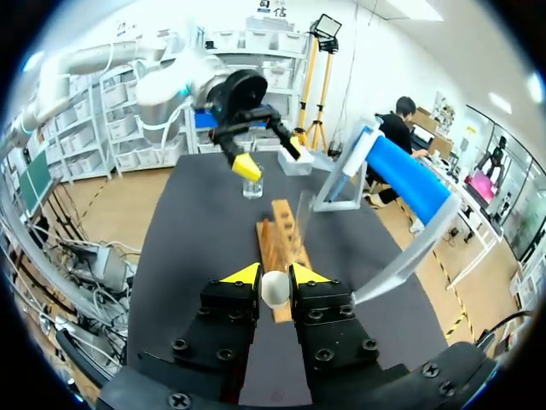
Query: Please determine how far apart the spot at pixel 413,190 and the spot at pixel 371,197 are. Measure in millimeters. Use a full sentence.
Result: The direct distance between the spot at pixel 413,190 and the spot at pixel 371,197 works out to 1784 millimeters.
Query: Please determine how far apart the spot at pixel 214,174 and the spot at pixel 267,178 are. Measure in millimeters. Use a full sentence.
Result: The direct distance between the spot at pixel 214,174 and the spot at pixel 267,178 works out to 192 millimeters.
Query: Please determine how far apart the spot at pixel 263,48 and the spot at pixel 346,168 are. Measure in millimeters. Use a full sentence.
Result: The direct distance between the spot at pixel 263,48 and the spot at pixel 346,168 works out to 1731 millimeters.
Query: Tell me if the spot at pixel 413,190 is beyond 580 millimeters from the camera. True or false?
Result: False
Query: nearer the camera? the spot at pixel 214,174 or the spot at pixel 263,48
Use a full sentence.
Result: When the spot at pixel 214,174 and the spot at pixel 263,48 are compared by distance to the camera, the closer is the spot at pixel 214,174.
